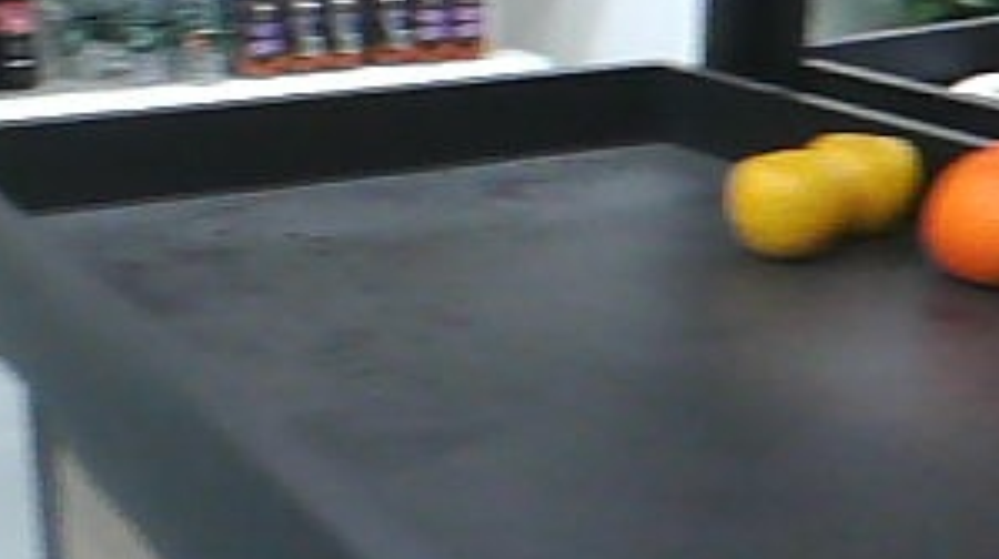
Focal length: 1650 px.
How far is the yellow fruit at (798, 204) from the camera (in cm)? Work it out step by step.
Physical size: about 8.9 cm
Endpoints: (724, 204), (850, 204)
Size in the image = 850 - 724 = 126 px
Distance from the camera = focal length * physical size / size in the image = 1650 * 8.9 / 126 = 116.5 cm
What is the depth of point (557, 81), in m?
1.468
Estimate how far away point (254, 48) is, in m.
3.135
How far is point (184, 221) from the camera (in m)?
1.282
